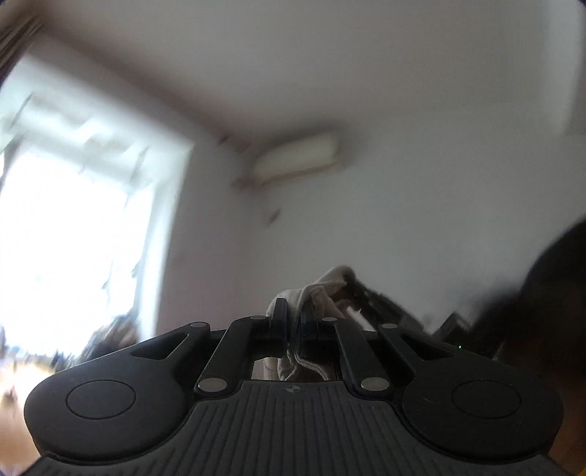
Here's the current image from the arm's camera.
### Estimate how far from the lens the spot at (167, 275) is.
1.525m.

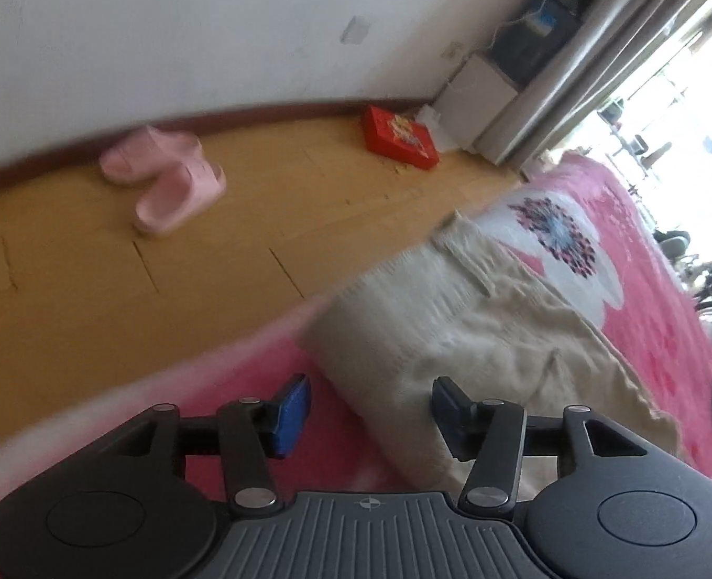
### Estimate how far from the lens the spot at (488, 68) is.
1.283m.

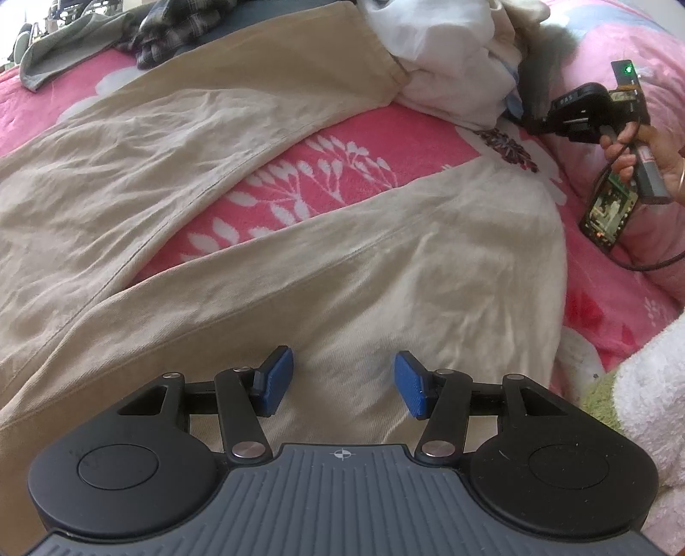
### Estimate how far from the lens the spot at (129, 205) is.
0.169m.

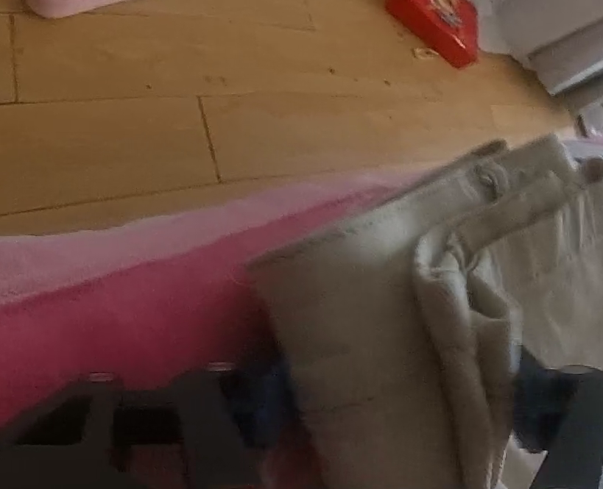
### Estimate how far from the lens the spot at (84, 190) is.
0.605m.

